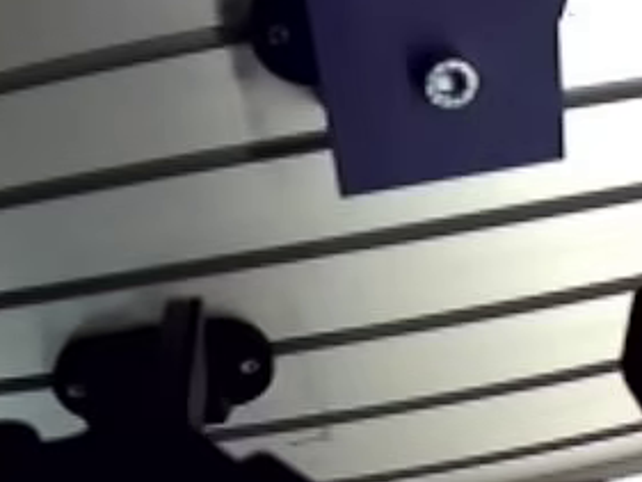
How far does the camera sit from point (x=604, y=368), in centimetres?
42.7cm

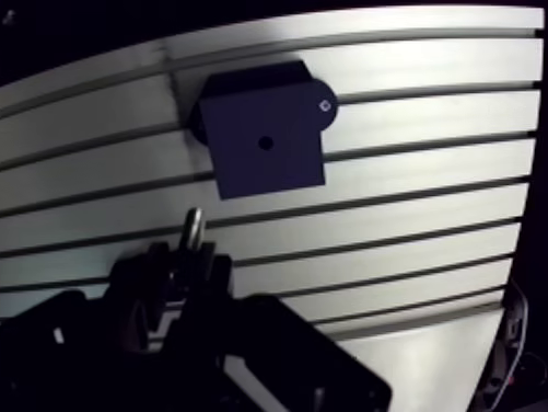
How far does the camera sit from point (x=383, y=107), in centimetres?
33.6cm

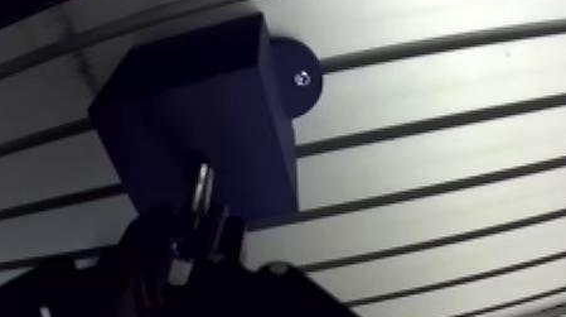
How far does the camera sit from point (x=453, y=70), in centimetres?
25.7cm

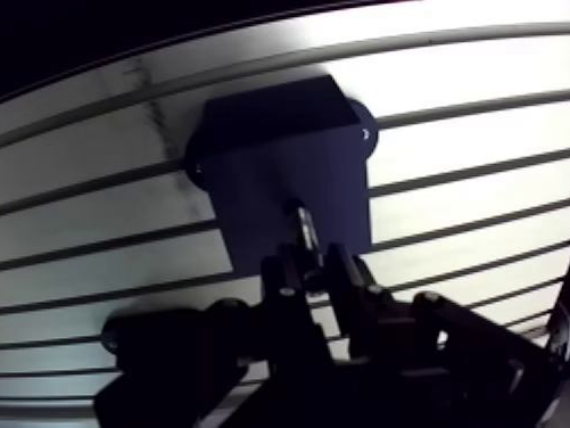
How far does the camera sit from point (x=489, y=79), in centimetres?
25.0cm

